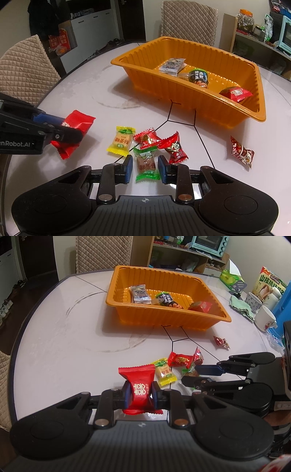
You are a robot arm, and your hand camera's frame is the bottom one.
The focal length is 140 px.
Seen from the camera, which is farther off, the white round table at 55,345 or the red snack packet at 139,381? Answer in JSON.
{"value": "white round table"}
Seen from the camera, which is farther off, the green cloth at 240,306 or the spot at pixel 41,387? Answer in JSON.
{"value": "green cloth at 240,306"}
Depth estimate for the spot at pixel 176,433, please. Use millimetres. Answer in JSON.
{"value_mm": 52}
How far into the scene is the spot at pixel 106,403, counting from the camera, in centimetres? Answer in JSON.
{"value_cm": 8.0}
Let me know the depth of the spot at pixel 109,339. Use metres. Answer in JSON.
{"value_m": 0.262}
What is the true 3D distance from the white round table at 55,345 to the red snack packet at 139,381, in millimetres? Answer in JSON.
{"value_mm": 198}
